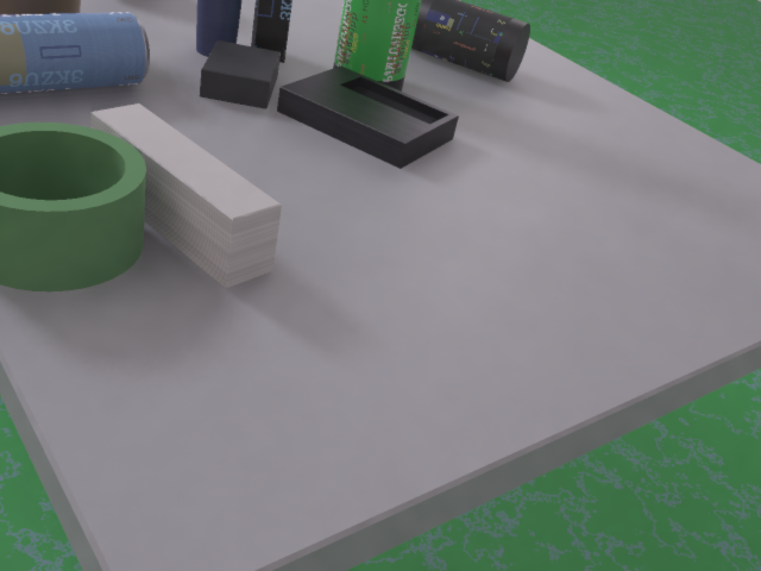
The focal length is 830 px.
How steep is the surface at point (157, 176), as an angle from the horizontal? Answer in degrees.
90°
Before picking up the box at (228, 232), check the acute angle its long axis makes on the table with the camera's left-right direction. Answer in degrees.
44°
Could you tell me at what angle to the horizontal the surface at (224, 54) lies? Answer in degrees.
0°
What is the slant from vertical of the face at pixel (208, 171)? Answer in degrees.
90°
